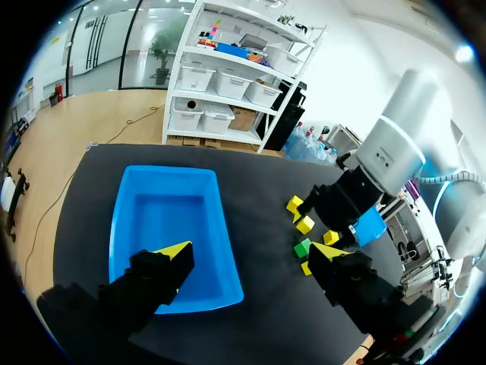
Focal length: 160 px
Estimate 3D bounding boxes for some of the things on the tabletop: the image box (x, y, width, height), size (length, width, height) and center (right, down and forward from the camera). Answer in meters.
- green cube: [294, 238, 17, 20], [0.035, 0.028, 0.029], [0.127, 0.144, 0.314] m

